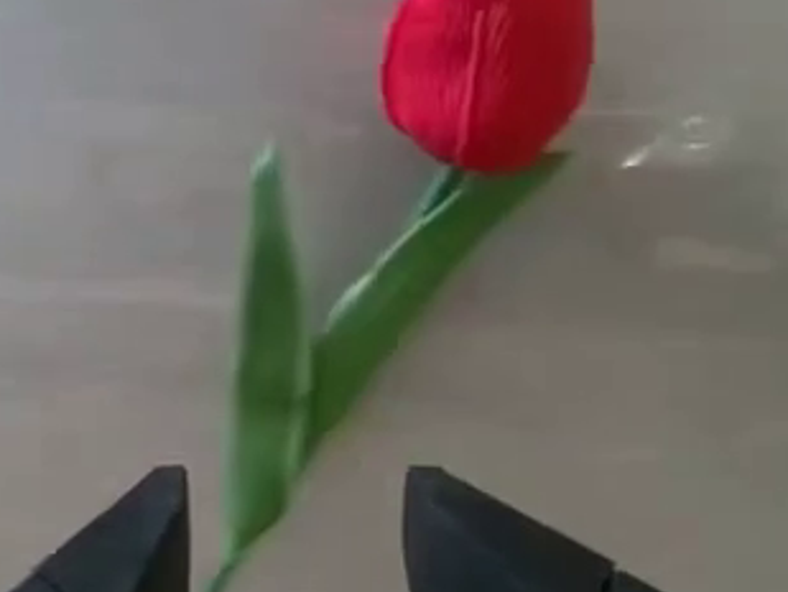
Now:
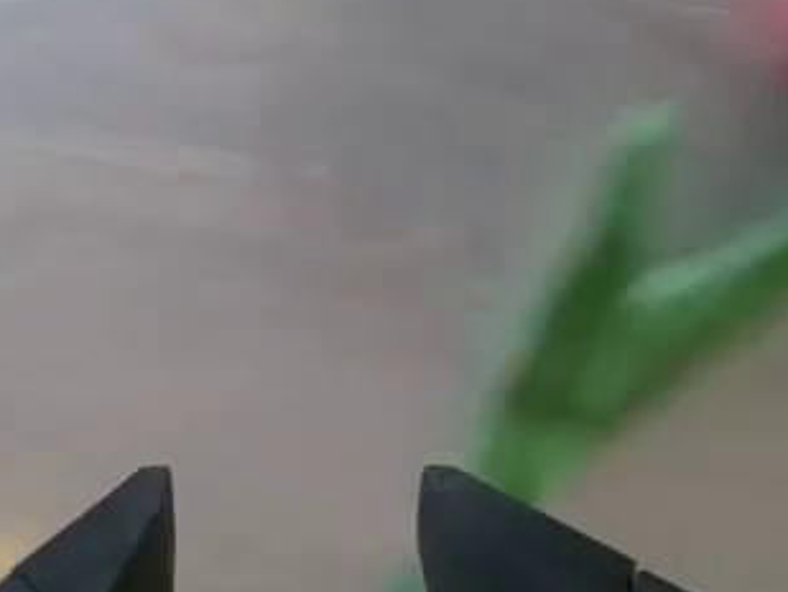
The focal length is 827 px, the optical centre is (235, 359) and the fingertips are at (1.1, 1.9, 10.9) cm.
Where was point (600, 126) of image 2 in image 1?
[248, 166]
